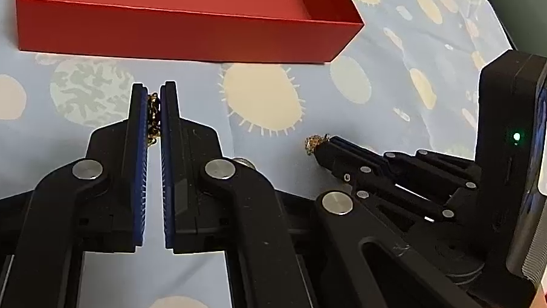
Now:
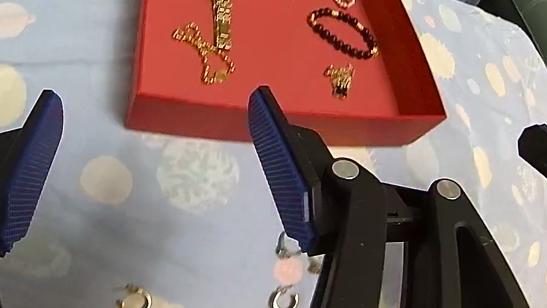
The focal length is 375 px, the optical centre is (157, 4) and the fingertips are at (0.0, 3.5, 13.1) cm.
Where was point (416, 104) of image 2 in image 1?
[331, 19]
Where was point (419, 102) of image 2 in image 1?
[334, 16]
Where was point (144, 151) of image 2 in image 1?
[37, 69]
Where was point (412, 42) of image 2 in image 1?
out of view
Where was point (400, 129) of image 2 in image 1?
[311, 38]
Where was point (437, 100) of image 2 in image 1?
[354, 12]
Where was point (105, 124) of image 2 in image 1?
[0, 46]
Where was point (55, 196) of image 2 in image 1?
out of view
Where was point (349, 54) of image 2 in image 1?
out of view
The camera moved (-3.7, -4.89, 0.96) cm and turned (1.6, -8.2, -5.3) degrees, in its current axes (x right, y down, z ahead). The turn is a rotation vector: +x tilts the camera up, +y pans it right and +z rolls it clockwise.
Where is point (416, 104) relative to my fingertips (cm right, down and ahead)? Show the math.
Same point in image 1: (331, 19)
Lens distortion: too large to triangulate
Depth by eye ≈ 25.2 cm
Right of the camera ≈ 21.7 cm
Down from the camera ≈ 8.4 cm
Offset = (right, down, depth) - fingertips = (21.7, 8.4, 25.2) - (0.0, 3.5, 13.1) = (21.7, 4.9, 12.1) cm
Between the fingers? no
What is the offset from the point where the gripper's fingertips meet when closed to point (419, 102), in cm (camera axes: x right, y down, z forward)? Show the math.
Same point in image 1: (334, 16)
Lens distortion: too large to triangulate
Depth by eye ≈ 24.8 cm
Right of the camera ≈ 21.8 cm
Down from the camera ≈ 8.2 cm
Offset = (right, down, depth) - fingertips = (21.8, 8.2, 24.8) - (0.0, 3.5, 13.1) = (21.8, 4.7, 11.7) cm
Between the fingers? no
